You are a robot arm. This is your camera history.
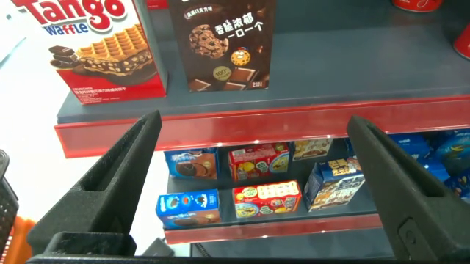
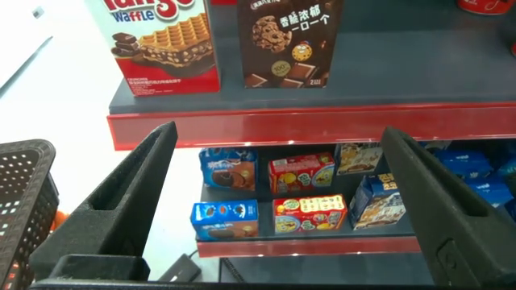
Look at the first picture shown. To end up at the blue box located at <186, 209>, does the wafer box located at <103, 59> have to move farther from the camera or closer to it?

farther

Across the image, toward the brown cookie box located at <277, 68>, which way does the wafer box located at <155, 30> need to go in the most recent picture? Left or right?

right

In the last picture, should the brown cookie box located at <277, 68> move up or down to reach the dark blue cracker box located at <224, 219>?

down

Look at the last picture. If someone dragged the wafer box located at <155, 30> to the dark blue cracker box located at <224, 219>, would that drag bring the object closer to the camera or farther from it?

farther

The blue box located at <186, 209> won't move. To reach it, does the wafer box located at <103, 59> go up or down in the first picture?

down

